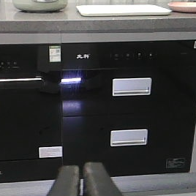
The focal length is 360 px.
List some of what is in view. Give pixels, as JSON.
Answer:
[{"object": "cream-white tray", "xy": [122, 10]}, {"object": "round pink plate", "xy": [190, 7]}]

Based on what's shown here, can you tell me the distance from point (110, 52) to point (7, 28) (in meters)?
0.41

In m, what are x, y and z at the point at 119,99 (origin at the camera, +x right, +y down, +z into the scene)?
(0.089, 0.008, 1.513)

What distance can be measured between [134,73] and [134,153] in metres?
0.37

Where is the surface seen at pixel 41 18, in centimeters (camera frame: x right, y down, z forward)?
(-21.7, -30.3, 137.7)

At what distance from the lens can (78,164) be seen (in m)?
1.59

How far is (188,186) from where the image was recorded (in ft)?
5.68

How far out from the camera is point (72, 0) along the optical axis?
1955 mm

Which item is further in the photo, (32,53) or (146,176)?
(146,176)

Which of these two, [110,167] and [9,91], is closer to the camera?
[9,91]

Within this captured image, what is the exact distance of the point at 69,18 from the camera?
140.7cm

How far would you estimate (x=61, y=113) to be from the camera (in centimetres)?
148.5

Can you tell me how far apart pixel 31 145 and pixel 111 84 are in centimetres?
42.0

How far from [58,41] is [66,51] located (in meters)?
0.05

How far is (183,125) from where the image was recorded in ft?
5.27

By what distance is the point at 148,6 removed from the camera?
1.54 m

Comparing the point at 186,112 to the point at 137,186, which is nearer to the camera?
the point at 186,112

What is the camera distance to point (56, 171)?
5.194 feet
